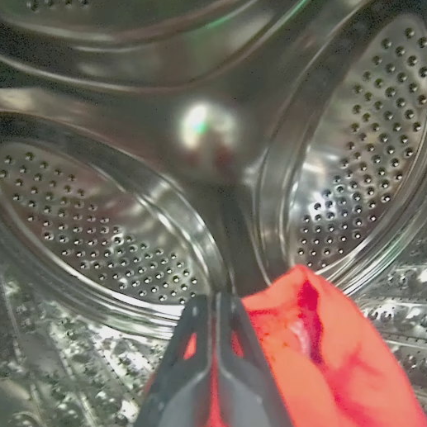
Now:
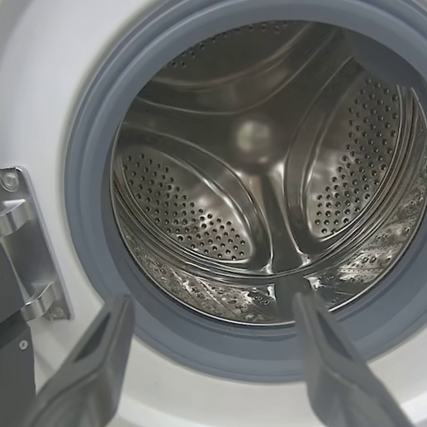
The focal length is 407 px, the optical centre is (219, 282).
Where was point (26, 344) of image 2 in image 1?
out of view
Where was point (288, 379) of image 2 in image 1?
out of view
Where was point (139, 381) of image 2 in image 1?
out of view
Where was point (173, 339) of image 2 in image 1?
out of view
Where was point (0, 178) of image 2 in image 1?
out of view
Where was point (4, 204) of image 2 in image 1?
out of view
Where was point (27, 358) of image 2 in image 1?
out of view
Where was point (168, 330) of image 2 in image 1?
out of view
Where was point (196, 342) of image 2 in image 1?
out of view
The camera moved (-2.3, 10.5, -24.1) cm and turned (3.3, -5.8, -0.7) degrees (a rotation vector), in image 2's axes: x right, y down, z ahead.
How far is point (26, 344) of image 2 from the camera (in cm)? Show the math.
Match in image 1: out of view, so can't triangulate
Depth ≈ 33.3 cm
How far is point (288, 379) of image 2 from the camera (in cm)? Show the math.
Match in image 1: out of view, so can't triangulate
Depth ≈ 41.0 cm
